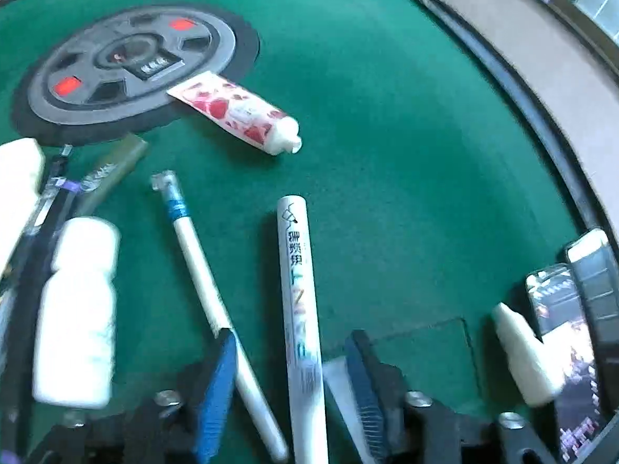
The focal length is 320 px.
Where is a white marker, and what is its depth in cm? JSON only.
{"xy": [292, 223], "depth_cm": 15.9}
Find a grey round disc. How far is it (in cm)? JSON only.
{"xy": [115, 69], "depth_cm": 20.4}
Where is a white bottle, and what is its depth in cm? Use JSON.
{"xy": [74, 341], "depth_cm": 10.4}
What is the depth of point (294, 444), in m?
0.127
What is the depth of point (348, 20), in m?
0.289
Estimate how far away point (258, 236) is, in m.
0.169
